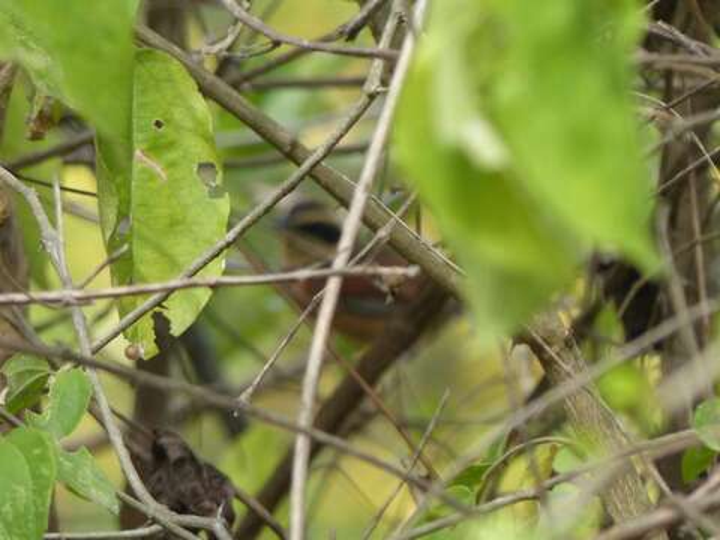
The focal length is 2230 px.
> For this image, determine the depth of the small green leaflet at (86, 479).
60.1 cm
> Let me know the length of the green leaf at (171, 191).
8.6 cm
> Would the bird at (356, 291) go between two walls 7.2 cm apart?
Yep
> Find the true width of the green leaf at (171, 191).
2.7 cm
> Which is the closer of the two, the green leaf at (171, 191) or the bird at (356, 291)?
The green leaf
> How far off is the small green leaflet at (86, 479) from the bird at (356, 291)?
58.6 cm
